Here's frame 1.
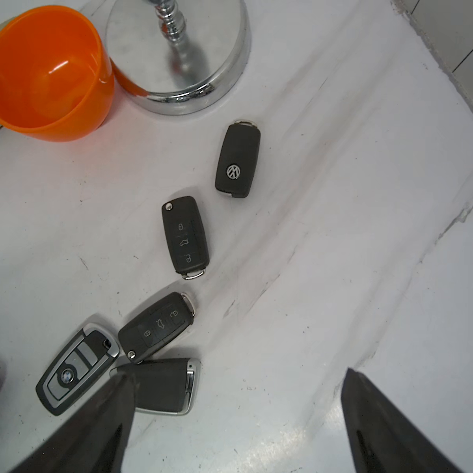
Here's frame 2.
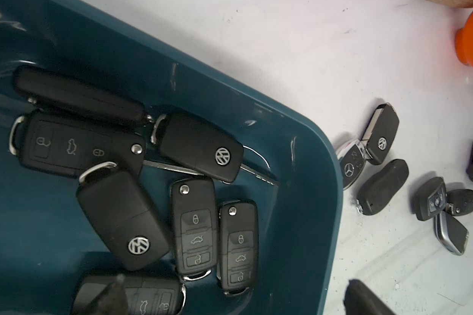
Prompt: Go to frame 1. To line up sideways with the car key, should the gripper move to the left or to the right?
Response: Left.

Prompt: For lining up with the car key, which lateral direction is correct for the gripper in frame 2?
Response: Left.

